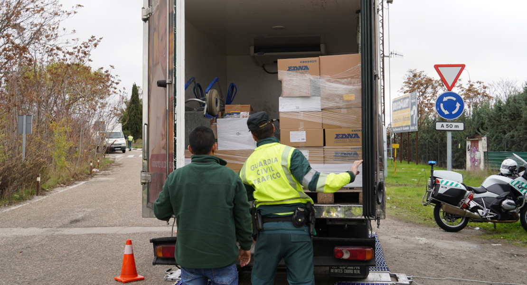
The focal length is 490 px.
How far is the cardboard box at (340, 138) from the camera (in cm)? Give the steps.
Edge pixels: (325, 137), (361, 137)
Actual span ≈ 32.9 cm
Span in the image = 361 - 325 = 36 px
Distance from the camera = focal length * actual span / span in the image = 490 * 32.9 / 36 = 447.8 cm
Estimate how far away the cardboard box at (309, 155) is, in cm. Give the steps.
Edge pixels: (296, 148), (323, 148)
Actual span ≈ 24.8 cm
Span in the image = 323 - 296 = 27 px
Distance from the camera = focal length * actual span / span in the image = 490 * 24.8 / 27 = 450.1 cm
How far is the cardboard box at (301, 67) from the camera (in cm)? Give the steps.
Edge pixels: (277, 70), (319, 67)
Actual span ≈ 38.9 cm
Span in the image = sqrt((319 - 277)^2 + (70 - 67)^2) = 42 px
Distance from the camera = focal length * actual span / span in the image = 490 * 38.9 / 42 = 453.8 cm
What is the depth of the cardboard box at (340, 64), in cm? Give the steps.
Edge pixels: (319, 66), (360, 64)
Actual span ≈ 37.9 cm
Span in the image = sqrt((360 - 319)^2 + (66 - 64)^2) = 41 px
Distance from the camera = focal length * actual span / span in the image = 490 * 37.9 / 41 = 453.0 cm
